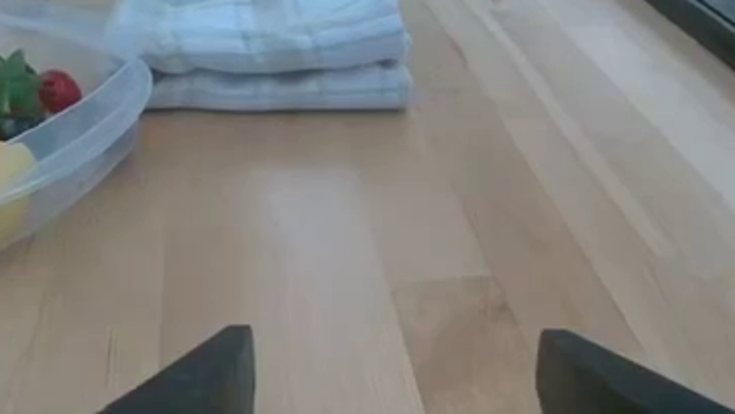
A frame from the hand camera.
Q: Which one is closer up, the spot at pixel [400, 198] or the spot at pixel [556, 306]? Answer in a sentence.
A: From the camera's viewpoint, the closer of the spot at pixel [400, 198] and the spot at pixel [556, 306] is the spot at pixel [556, 306].
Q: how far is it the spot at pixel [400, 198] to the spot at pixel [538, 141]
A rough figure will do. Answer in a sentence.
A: The segment joining the spot at pixel [400, 198] and the spot at pixel [538, 141] has a length of 101 mm.
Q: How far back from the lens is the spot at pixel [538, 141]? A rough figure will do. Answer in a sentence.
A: The spot at pixel [538, 141] appears at a camera distance of 379 mm.
